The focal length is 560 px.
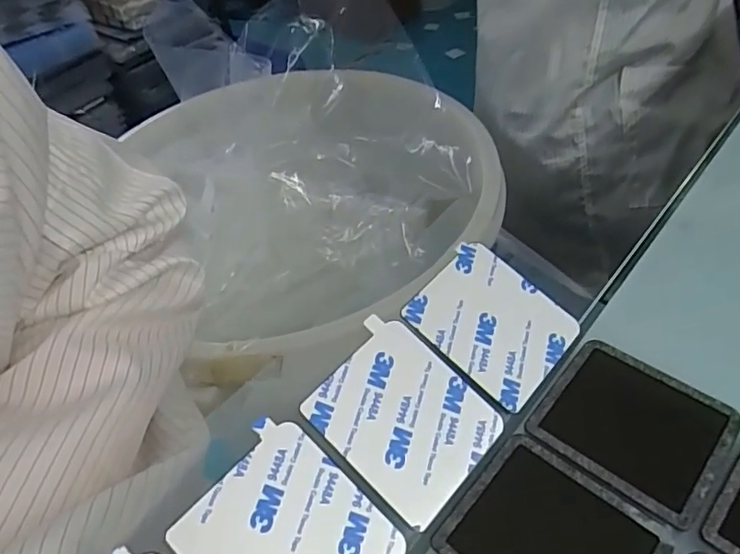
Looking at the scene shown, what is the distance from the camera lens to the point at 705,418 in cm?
18.8

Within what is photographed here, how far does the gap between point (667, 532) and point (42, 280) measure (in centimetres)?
26.1

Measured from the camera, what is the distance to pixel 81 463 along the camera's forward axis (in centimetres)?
21.1

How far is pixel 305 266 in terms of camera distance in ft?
2.132

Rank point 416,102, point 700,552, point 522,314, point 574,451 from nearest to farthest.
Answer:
point 700,552 → point 574,451 → point 522,314 → point 416,102

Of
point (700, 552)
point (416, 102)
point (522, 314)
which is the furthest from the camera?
point (416, 102)

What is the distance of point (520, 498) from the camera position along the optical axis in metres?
0.179

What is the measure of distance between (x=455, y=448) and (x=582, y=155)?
53.5cm

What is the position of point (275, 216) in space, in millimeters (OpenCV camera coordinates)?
(-113, -72, 664)

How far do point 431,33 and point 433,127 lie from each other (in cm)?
151.4

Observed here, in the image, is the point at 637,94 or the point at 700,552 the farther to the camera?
the point at 637,94

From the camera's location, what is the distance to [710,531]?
6.50 inches

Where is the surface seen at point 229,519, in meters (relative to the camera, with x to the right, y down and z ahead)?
(-0.042, 0.072, 0.165)

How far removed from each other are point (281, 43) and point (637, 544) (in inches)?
31.38

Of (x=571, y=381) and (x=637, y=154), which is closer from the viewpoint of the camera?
(x=571, y=381)

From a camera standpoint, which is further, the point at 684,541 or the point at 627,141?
the point at 627,141

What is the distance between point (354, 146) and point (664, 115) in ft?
1.236

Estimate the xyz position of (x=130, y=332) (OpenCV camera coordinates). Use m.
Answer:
(-0.115, 0.027, 0.269)

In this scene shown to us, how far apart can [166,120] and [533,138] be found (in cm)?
51.8

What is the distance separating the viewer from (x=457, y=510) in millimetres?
177

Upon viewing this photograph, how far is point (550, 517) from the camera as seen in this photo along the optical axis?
0.572 ft

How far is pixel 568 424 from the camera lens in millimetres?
194

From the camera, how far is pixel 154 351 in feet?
0.916
